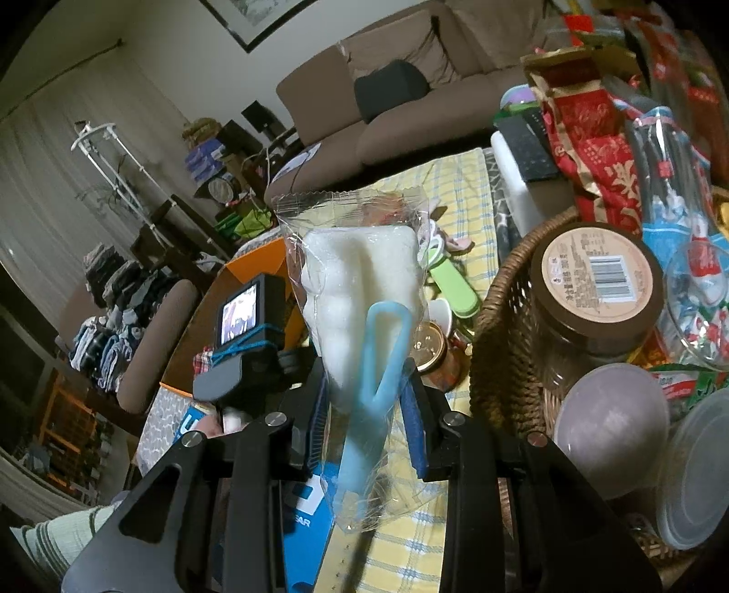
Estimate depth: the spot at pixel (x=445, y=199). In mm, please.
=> 444 mm
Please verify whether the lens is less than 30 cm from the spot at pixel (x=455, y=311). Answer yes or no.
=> yes
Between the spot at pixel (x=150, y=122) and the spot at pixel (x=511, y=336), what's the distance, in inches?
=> 103.7 in
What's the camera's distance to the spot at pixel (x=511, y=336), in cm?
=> 20.5 cm
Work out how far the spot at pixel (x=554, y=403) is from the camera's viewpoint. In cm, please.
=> 18.1 cm
